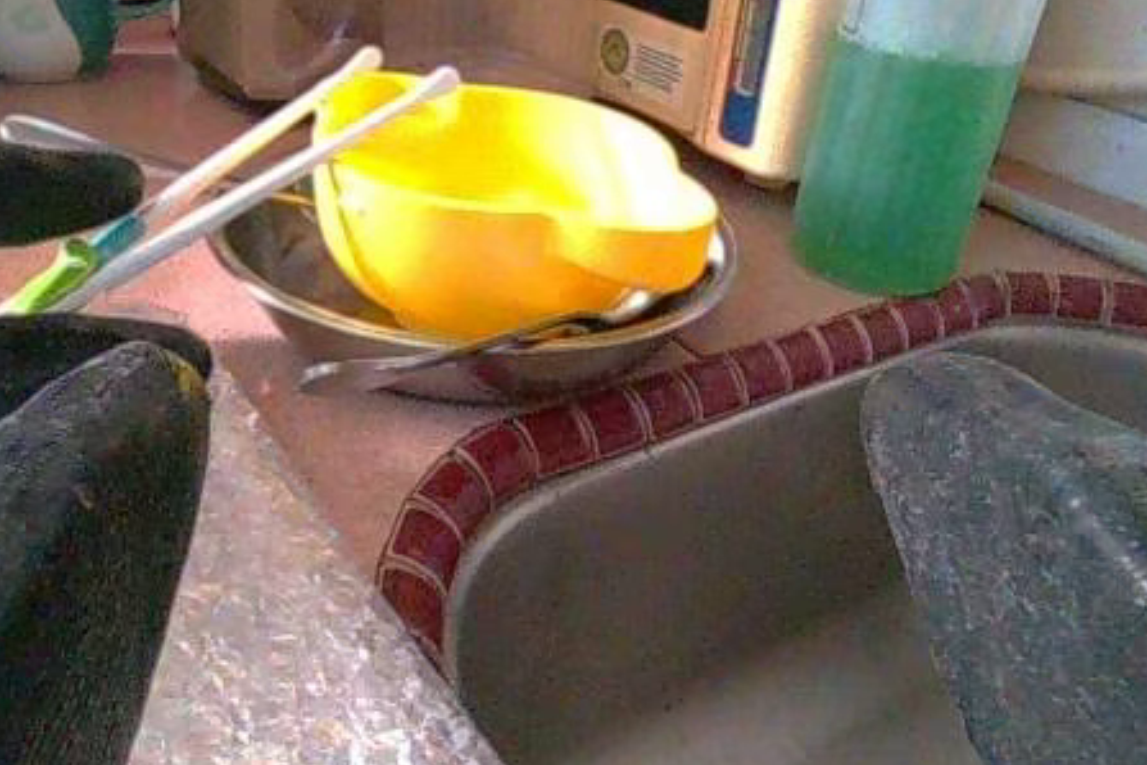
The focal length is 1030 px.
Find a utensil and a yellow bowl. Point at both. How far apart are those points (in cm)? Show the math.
Utensil: at (360, 373), depth ~ 28.1 cm
Yellow bowl: at (496, 209), depth ~ 26.1 cm
Difference across the image ~ 5.6 cm
Depth difference = 28.1 - 26.1 = 2.0 cm
Distance = sqrt(difference across the image**2 + depth difference**2) = sqrt(5.6**2 + 2.0**2) = 5.9 cm
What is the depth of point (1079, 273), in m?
0.390
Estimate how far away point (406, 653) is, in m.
0.188
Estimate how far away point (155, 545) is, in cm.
8.4
